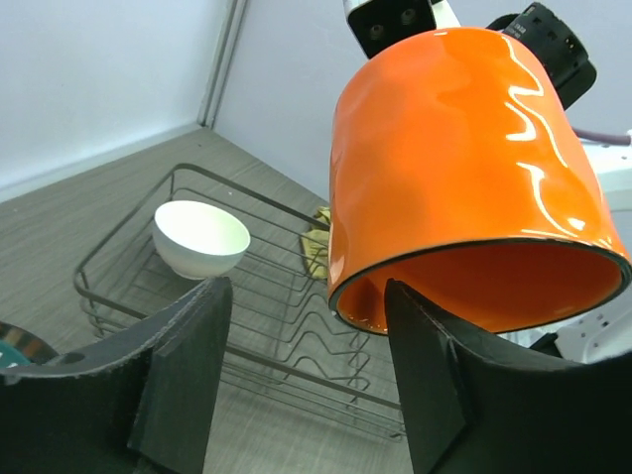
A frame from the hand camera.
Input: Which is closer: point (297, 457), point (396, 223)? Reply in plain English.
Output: Of point (297, 457) and point (396, 223), the camera is closer to point (396, 223).
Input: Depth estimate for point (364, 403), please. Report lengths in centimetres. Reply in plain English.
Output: The camera is separated from point (364, 403) by 49 cm.
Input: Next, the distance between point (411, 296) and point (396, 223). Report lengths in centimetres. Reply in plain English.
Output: The distance from point (411, 296) to point (396, 223) is 3 cm.
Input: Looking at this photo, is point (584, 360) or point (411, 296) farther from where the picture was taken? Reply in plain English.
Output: Comparing point (411, 296) and point (584, 360), the more distant object is point (584, 360).
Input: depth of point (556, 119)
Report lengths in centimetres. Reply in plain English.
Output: Looking through the camera, point (556, 119) is about 11 cm away.
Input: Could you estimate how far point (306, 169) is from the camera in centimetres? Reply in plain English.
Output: The distance from the camera to point (306, 169) is 86 cm.
